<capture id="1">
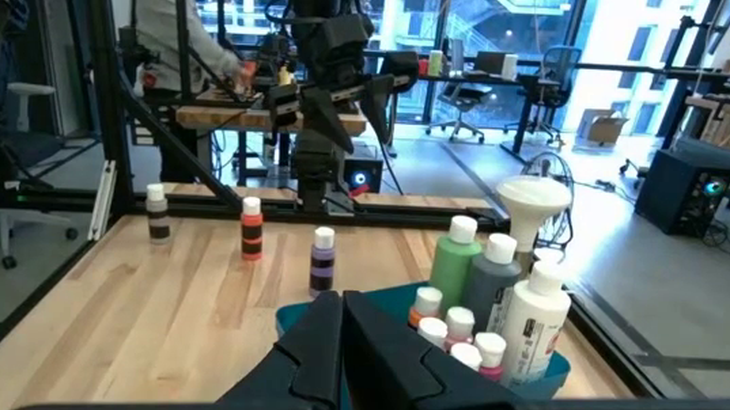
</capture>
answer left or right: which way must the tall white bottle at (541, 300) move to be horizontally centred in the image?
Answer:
left
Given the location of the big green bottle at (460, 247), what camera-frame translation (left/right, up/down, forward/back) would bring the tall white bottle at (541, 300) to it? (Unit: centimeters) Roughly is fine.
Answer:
left: 4 centimetres, then up: 5 centimetres, then forward: 9 centimetres
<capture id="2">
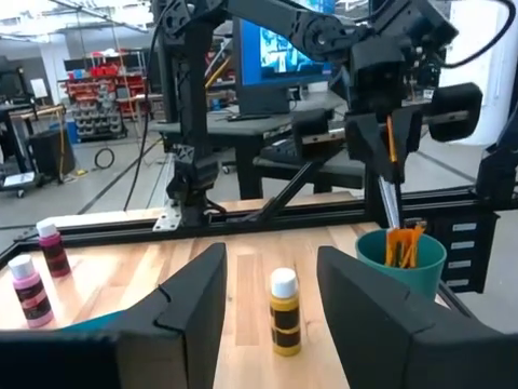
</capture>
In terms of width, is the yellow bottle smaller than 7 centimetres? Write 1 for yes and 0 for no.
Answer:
1
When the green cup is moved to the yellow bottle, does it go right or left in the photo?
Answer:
left
